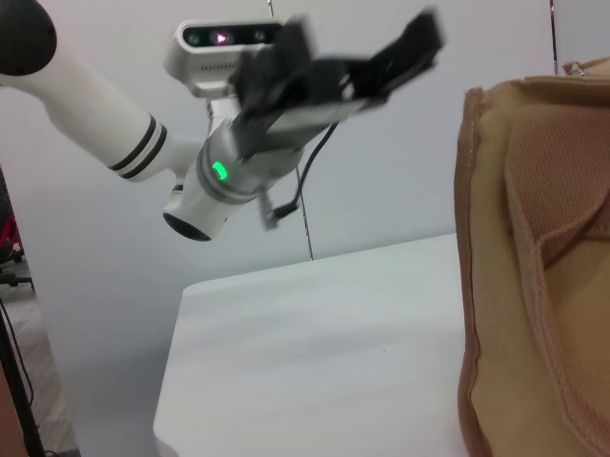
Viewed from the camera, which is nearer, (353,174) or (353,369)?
(353,369)

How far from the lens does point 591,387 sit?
255 mm

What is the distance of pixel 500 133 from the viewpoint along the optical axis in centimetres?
29.1

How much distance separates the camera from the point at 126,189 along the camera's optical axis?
0.802 metres

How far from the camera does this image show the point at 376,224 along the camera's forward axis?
868 millimetres

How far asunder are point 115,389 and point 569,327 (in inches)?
28.96

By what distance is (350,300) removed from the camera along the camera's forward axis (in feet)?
2.139

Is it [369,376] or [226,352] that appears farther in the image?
[226,352]

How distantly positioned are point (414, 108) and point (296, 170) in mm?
195

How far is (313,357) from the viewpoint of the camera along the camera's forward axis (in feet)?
1.713

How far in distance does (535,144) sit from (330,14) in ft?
1.937

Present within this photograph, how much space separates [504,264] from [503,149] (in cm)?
5.8

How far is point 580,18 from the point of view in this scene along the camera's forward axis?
0.820 m

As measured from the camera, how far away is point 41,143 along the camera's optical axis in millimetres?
775

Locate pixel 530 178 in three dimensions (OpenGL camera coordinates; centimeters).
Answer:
(10.7, 2.5, -28.4)

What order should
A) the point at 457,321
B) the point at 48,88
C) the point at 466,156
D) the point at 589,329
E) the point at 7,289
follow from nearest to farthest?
the point at 589,329
the point at 466,156
the point at 48,88
the point at 457,321
the point at 7,289

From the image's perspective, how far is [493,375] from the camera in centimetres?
31.2

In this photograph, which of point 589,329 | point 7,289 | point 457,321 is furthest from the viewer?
point 7,289

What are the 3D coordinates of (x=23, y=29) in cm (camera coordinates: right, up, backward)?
(-20.4, 14.3, -41.3)

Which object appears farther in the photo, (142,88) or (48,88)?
(142,88)

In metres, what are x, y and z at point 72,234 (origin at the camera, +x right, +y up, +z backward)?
(-0.330, -0.007, -0.804)

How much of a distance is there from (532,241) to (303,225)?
598mm

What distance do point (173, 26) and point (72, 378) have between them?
1.702 feet
